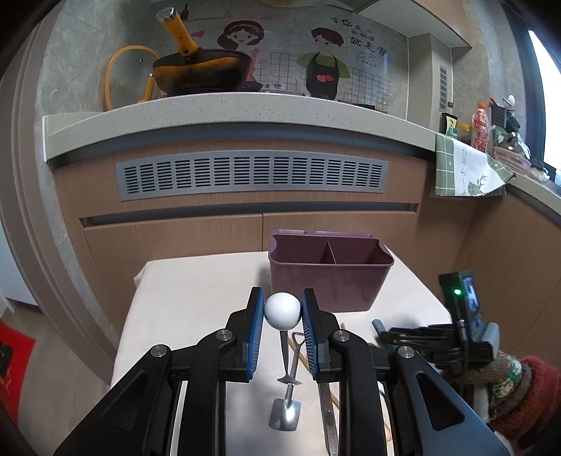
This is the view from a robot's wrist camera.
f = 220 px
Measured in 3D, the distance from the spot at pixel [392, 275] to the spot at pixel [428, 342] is 26.1 cm.
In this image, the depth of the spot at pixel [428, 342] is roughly 18.1 cm.
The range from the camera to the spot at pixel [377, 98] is 86.5 cm.
